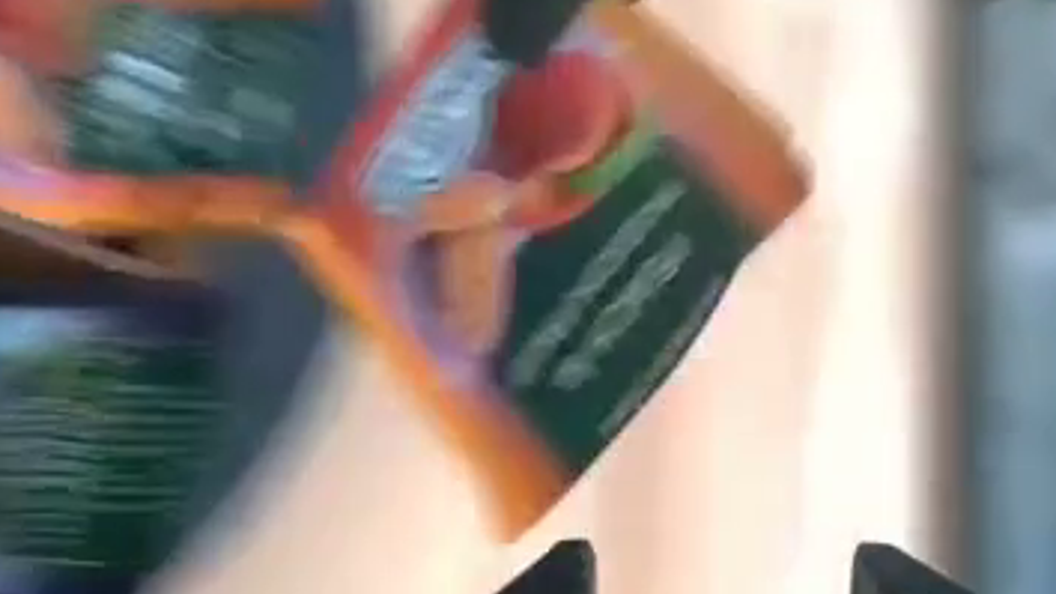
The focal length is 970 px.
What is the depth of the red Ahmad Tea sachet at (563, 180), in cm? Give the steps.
Actual span ≈ 6.2 cm
Edge pixels: (399, 368), (682, 45)
Span in pixels = √((682 − 399)² + (368 − 45)²) = 429 px
Depth = focal length × actual span / span in pixels = 970 × 6.2 / 429 = 14.0 cm
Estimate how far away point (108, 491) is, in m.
0.167
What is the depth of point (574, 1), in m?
0.140
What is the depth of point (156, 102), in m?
0.192
